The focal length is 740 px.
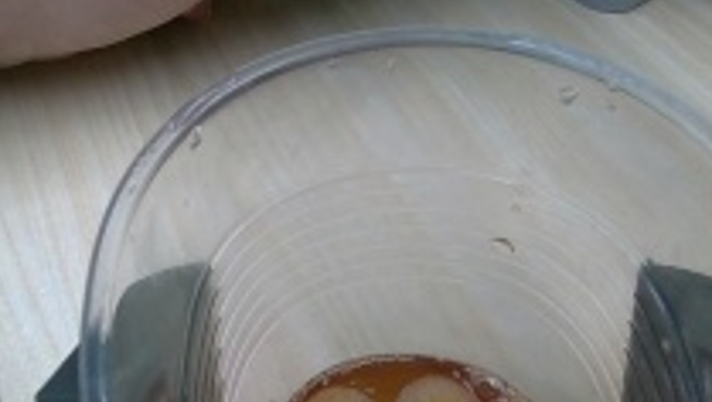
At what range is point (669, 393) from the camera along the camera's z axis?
109 mm

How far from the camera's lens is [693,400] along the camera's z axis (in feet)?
0.329

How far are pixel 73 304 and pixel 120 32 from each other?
74mm

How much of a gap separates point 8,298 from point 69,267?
0.016 meters

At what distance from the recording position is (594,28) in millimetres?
235

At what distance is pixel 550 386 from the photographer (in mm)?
143

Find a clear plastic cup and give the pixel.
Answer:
(454, 199)

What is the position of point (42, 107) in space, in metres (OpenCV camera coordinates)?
(-0.089, -0.026, 0.213)

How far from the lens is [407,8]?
9.49 inches

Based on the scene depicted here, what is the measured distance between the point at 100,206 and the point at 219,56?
0.062 meters

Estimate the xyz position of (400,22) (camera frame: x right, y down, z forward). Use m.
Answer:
(0.014, -0.055, 0.236)

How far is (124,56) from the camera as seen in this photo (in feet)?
0.740

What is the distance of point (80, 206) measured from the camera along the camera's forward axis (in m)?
0.191

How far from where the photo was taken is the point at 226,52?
22.7cm
